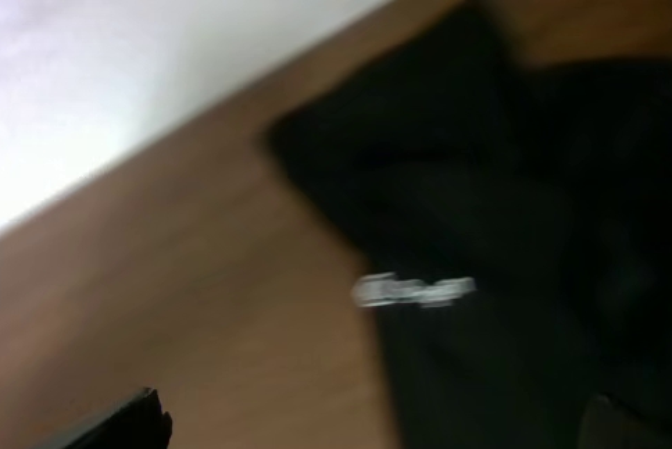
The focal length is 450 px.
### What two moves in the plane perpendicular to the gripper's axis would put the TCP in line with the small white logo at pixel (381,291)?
0.5 cm to the right, 8.4 cm down

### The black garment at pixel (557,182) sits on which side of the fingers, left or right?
right

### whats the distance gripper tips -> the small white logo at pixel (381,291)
21.6 cm

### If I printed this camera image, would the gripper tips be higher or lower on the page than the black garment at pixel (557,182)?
lower

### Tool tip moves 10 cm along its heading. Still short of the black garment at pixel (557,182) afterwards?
yes

